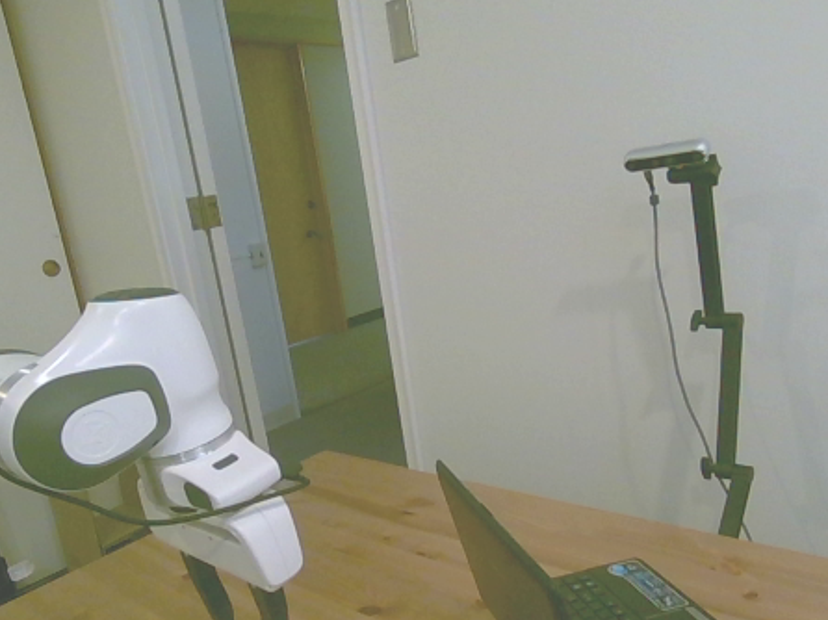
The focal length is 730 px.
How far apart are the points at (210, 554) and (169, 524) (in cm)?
6.3
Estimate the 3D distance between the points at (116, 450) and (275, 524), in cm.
13.9
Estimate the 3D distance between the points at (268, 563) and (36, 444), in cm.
19.6
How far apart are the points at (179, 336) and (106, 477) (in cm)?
12.0
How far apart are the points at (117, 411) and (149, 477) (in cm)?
10.0
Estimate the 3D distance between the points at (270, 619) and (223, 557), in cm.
7.1
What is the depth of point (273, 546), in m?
0.595
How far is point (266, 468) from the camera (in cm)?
60.2
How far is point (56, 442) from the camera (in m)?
0.503
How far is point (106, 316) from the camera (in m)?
0.555
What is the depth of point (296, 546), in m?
0.612
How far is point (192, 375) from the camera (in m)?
0.589
